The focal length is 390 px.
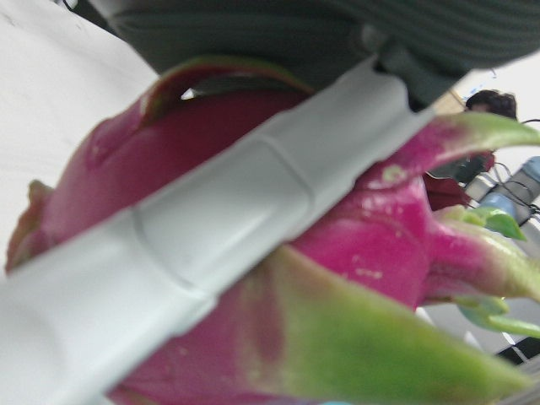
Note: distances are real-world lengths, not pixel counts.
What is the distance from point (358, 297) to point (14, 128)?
1.310 ft

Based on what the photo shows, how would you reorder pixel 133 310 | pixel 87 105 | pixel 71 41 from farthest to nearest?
pixel 71 41
pixel 87 105
pixel 133 310

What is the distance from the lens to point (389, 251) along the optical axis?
0.09m

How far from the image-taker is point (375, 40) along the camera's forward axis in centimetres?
7.8

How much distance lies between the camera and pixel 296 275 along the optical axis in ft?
0.25

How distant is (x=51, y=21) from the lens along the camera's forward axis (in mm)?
564

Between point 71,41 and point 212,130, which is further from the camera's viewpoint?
point 71,41

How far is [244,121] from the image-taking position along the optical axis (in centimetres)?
9.4

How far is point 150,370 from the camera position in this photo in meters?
0.09

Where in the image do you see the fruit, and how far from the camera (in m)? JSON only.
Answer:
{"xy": [362, 278], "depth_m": 0.082}

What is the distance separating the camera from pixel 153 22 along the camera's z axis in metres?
0.09

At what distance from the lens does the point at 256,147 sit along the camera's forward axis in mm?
71

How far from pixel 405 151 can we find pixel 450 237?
3.5cm

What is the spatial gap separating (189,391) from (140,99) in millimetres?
73

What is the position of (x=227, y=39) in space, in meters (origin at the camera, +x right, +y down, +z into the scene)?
(-0.010, -0.037, 0.090)

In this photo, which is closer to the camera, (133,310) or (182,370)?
(133,310)

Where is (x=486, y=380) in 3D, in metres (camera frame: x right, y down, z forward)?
(0.047, 0.039, 0.084)

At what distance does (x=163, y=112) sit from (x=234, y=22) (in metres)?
0.03
